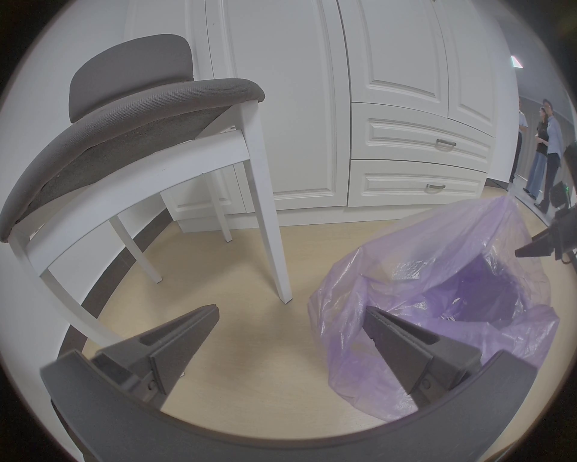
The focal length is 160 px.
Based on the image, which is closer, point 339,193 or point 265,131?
point 265,131

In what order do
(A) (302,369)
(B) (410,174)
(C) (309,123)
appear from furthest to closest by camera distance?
(B) (410,174), (C) (309,123), (A) (302,369)

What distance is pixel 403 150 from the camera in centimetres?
42.3

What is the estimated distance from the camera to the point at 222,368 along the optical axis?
0.846ft

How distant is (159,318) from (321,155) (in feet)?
2.392

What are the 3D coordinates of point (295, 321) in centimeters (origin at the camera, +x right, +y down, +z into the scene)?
(2.1, 21.5, 34.0)

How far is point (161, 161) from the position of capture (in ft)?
0.379

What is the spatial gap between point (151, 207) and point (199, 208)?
1.346 feet

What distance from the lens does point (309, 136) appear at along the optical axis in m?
0.436

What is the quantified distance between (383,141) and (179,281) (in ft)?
2.770

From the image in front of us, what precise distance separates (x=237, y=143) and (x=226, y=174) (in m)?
0.412

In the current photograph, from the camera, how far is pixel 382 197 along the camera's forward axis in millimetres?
539

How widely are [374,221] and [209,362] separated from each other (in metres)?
0.740

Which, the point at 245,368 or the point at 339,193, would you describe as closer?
the point at 245,368

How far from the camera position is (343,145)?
17.51 inches

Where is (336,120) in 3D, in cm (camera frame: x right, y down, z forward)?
(15.1, -33.6, 39.9)

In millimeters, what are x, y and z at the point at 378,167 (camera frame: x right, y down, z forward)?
(320, -225, 472)

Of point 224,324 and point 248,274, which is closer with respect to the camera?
point 224,324

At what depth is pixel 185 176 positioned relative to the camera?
13.8 cm

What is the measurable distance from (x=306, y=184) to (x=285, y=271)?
1.116 feet

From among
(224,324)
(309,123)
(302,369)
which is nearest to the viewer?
(302,369)

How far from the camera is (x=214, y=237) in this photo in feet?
2.167

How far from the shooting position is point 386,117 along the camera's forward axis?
0.370 meters
